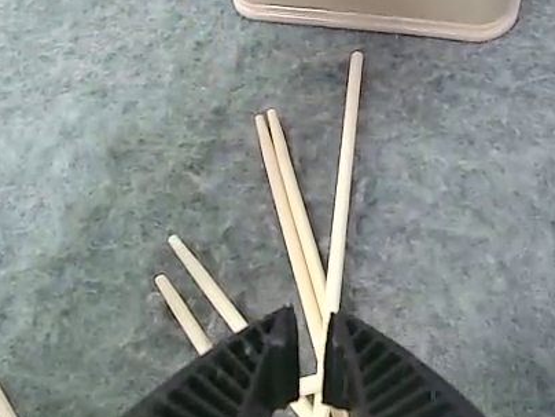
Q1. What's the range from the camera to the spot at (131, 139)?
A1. 28.9 cm

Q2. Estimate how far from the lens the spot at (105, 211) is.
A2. 27.1 cm

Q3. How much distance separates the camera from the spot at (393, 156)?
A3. 25.7 cm

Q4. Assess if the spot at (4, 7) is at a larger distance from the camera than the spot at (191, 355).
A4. yes

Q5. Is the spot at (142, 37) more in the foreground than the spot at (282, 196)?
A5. no

